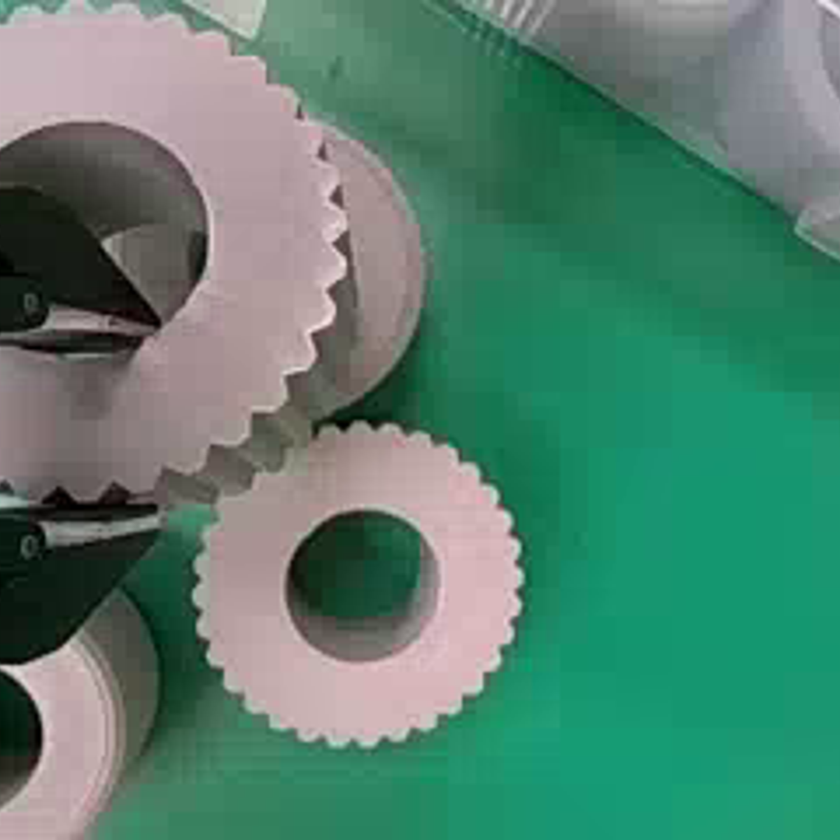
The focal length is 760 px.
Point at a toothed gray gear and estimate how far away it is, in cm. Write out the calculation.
Location: (351, 684)
Edges: (229, 684), (499, 495)
Size in pixels = √((499 − 229)² + (684 − 495)²) = 330 px
True size ≈ 10.3 cm
Distance = focal length × true size / size in pixels = 760 × 10.3 / 330 = 23.7 cm
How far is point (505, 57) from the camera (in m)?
0.297
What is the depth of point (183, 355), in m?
0.146
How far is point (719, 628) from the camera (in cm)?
32.0
